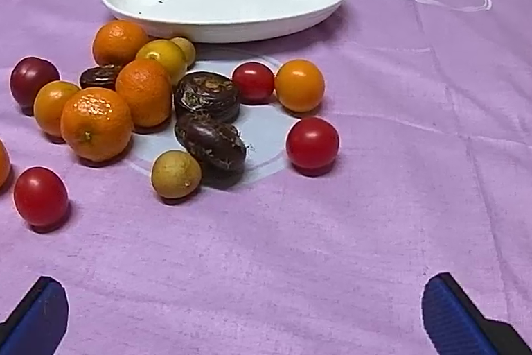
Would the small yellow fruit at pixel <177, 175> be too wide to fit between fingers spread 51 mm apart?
No
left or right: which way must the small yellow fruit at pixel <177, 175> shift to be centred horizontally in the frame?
Right
